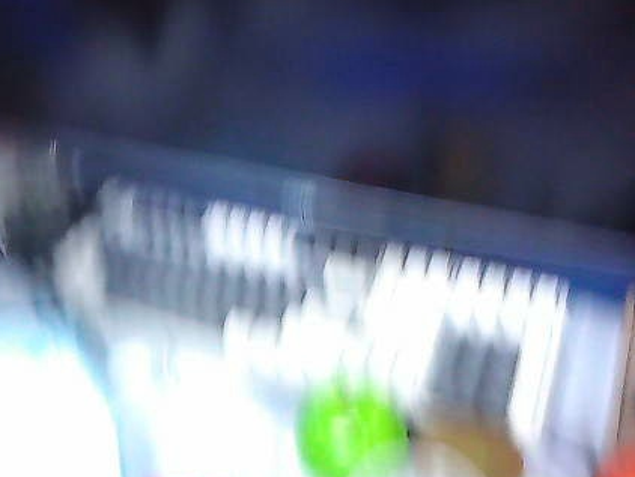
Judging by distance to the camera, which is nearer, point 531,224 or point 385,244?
point 531,224

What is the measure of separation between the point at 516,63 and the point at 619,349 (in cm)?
31.5

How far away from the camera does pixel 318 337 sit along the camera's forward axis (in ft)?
1.807

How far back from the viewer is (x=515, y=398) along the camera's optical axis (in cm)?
50.0

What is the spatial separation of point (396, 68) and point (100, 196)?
1.359ft

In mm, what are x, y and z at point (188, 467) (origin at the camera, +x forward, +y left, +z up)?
(508, 96, -171)

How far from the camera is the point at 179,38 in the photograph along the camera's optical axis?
15.97 inches

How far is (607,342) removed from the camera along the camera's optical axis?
58.9 cm

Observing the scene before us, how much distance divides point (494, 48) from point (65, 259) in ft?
1.502

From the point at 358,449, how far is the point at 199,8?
28.9 centimetres

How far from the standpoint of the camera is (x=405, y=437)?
46.3 centimetres

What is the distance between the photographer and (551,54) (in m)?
0.339

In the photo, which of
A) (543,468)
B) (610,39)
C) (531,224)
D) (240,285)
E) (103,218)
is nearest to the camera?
(610,39)

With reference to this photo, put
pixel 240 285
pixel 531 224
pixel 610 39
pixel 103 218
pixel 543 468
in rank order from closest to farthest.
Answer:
pixel 610 39, pixel 531 224, pixel 543 468, pixel 240 285, pixel 103 218

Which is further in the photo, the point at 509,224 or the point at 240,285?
the point at 240,285

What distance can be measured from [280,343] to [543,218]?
234 millimetres

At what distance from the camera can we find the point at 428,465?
1.311 ft

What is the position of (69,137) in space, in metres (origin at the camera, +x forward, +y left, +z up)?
(0.505, 0.187, 0.076)

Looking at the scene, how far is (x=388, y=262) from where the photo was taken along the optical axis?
1.945 ft

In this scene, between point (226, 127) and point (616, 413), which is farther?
point (616, 413)

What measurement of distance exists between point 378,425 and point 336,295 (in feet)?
0.476

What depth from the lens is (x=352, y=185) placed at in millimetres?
439

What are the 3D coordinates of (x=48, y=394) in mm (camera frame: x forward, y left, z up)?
(512, 205, -120)
